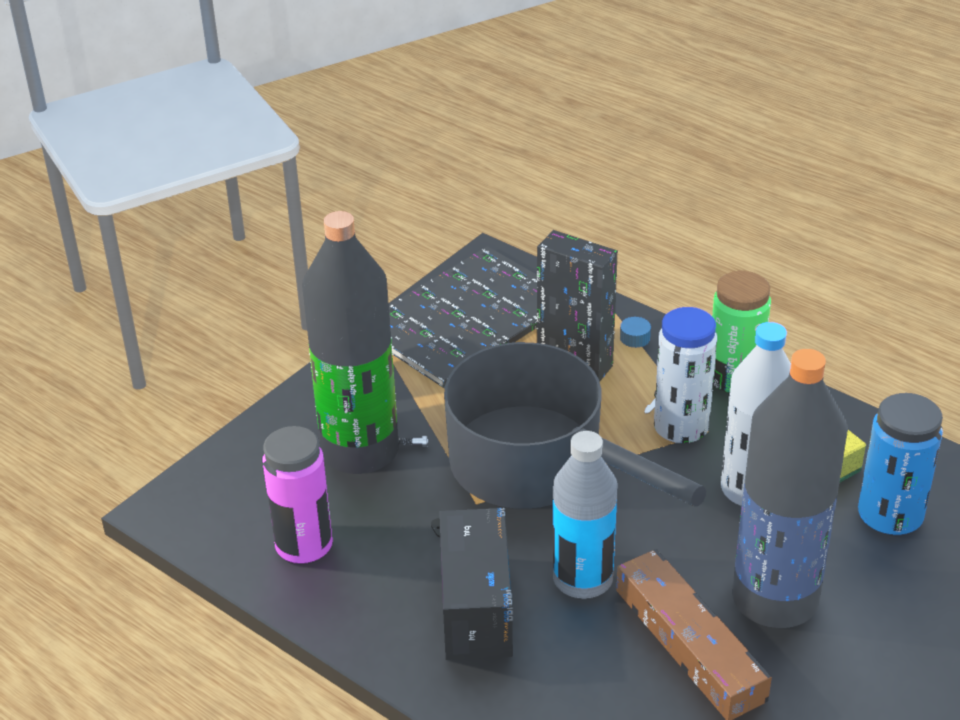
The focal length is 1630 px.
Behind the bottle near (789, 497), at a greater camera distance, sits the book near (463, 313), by 49 centimetres.
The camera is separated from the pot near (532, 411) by 187 centimetres.
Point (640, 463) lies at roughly 165 centimetres from the camera.
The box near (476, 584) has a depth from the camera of 158 centimetres.
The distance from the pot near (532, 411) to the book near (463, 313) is 19 centimetres.
